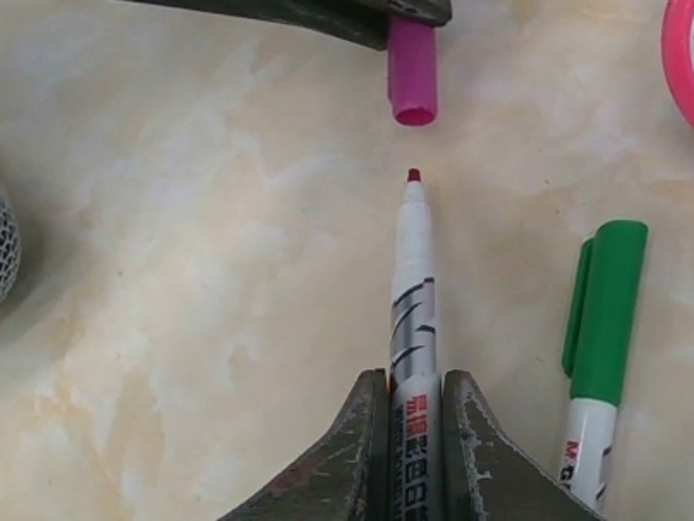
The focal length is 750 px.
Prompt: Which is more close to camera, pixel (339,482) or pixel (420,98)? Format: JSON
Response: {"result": "pixel (339,482)"}

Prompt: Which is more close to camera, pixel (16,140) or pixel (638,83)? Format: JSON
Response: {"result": "pixel (638,83)"}

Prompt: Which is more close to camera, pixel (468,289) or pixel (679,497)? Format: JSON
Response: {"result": "pixel (679,497)"}

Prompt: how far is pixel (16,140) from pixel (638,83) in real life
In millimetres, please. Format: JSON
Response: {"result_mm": 187}

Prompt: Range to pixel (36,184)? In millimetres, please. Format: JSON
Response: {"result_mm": 236}

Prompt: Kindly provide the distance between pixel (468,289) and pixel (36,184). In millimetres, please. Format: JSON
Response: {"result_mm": 137}

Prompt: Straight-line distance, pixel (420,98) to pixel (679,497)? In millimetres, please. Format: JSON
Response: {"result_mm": 106}

